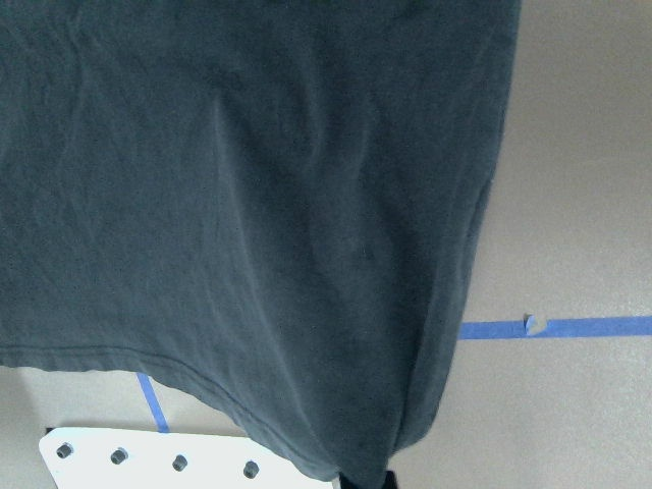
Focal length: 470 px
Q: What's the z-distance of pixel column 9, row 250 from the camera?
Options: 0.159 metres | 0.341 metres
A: 0.341 metres
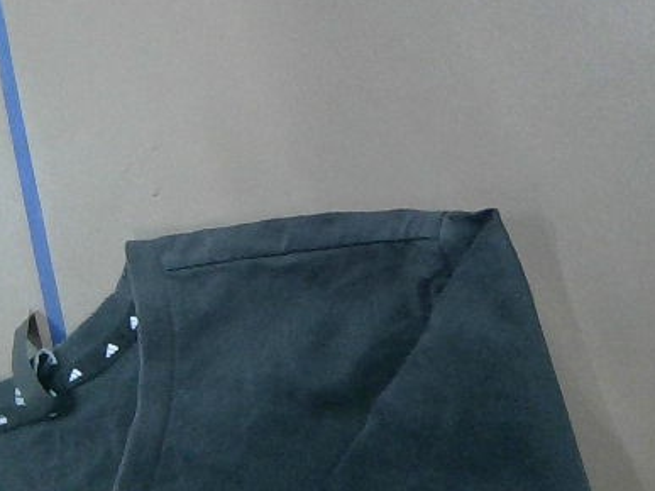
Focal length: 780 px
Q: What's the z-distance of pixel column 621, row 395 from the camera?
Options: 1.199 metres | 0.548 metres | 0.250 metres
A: 0.250 metres
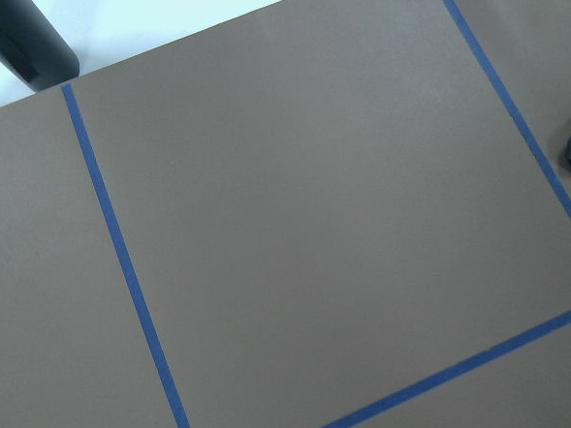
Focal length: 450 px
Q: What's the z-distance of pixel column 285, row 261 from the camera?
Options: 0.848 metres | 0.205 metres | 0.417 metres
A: 0.417 metres
